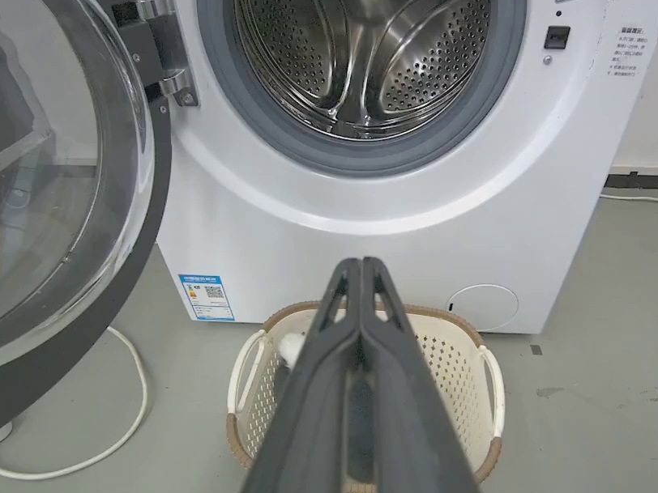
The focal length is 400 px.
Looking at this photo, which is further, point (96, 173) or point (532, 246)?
point (532, 246)

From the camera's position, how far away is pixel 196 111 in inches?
19.51

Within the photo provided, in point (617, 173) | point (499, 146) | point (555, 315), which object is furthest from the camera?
point (617, 173)

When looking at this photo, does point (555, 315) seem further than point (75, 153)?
Yes

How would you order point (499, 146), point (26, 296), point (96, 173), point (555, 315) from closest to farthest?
1. point (26, 296)
2. point (96, 173)
3. point (499, 146)
4. point (555, 315)

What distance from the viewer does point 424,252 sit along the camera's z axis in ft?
1.820

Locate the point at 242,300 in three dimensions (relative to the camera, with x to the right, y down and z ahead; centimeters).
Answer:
(-14.1, 9.0, 67.3)

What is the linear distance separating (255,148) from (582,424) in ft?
1.990

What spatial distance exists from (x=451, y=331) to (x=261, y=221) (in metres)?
0.303

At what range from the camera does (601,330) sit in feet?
2.170

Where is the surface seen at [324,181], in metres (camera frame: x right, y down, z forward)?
(-0.006, -0.086, 0.530)

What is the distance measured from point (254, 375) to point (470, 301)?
33.8 centimetres

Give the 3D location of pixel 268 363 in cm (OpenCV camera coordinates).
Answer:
(-8.0, 15.7, 54.0)

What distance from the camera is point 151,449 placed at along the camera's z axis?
1.916ft

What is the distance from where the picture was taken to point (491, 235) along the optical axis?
51.9 centimetres

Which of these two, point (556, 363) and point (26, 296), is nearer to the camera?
point (26, 296)

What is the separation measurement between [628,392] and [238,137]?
694 millimetres

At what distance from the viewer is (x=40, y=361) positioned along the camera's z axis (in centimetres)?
36.9

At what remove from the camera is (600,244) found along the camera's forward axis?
83.8 centimetres

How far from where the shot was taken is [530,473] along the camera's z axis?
0.500 metres

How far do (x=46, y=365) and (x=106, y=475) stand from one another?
282 mm

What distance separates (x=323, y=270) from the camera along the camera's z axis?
605 mm

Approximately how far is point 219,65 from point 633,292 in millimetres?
830
